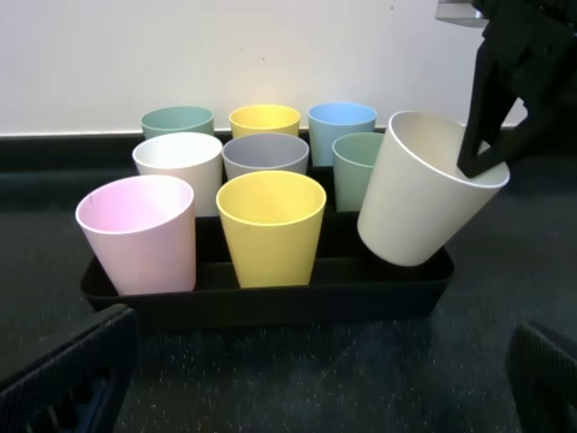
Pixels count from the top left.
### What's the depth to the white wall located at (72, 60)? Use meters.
0.447 meters

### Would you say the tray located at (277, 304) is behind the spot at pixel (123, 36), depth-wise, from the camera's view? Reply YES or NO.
NO

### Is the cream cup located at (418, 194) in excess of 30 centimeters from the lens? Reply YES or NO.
NO

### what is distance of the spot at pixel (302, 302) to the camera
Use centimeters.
26.4 centimeters

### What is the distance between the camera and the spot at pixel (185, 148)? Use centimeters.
37.2 centimeters

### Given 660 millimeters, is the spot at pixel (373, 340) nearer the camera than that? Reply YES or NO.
YES

